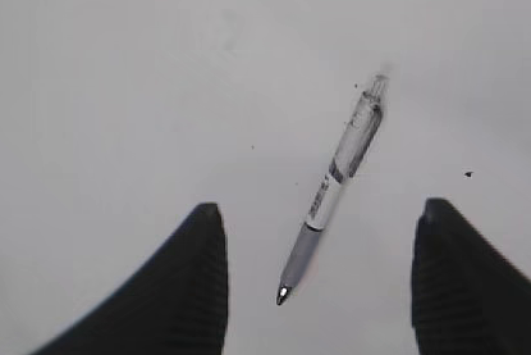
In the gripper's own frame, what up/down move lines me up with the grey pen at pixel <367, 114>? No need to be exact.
down: 8 cm
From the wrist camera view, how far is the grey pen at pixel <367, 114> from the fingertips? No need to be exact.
about 22 cm
